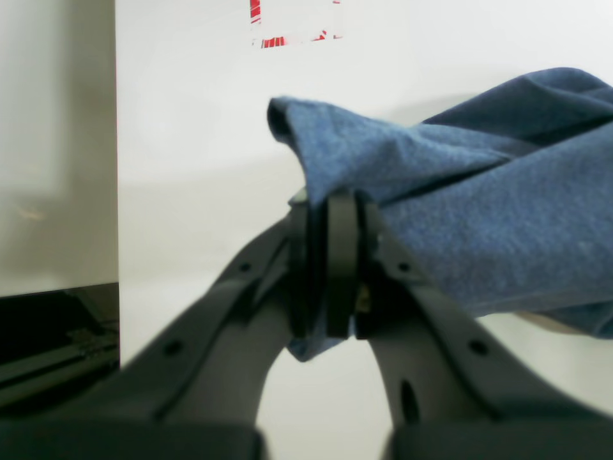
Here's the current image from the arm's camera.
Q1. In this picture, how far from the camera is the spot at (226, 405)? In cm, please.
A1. 7.0

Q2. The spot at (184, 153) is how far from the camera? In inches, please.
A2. 12.9

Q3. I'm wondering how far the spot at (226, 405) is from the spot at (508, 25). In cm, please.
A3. 31.0

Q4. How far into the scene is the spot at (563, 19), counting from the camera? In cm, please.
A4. 23.8

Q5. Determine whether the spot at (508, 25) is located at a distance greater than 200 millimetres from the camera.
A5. yes

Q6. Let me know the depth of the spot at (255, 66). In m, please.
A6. 0.311

